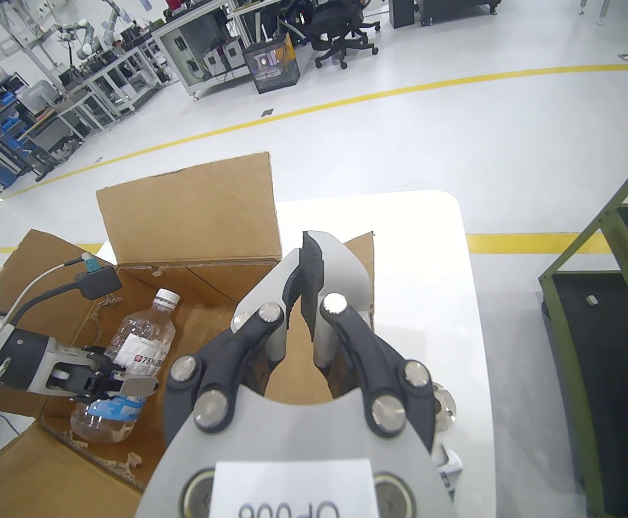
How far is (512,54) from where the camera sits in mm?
1635

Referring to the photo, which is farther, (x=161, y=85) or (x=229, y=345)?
(x=161, y=85)

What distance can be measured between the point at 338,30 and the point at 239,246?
10.160ft

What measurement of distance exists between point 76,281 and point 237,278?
0.178 metres

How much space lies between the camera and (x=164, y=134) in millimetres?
2891

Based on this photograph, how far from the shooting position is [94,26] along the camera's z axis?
11.969 feet

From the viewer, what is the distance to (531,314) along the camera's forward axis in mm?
769

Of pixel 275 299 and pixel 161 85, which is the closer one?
pixel 275 299

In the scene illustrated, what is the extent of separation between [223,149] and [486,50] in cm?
244.1

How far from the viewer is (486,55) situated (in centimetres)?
172.3

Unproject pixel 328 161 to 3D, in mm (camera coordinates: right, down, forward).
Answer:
(167, -617, 1587)

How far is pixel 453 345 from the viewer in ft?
1.009

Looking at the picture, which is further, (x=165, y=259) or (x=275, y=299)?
(x=165, y=259)

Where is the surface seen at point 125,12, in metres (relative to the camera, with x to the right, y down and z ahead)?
(-3.167, -4.300, 3.735)

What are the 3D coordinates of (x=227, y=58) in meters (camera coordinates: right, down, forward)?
(-0.936, -2.394, 2.780)

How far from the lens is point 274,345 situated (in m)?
0.089

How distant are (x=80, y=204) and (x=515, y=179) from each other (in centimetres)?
383.0

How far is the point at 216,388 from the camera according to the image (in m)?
0.063

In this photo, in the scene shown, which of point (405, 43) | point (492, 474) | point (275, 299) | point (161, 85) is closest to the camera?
point (275, 299)

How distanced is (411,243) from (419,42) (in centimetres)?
291.6

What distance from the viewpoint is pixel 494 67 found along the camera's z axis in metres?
1.609

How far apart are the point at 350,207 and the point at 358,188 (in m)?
0.942

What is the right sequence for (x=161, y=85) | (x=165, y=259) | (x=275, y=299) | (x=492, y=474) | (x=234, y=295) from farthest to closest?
(x=161, y=85), (x=234, y=295), (x=165, y=259), (x=492, y=474), (x=275, y=299)
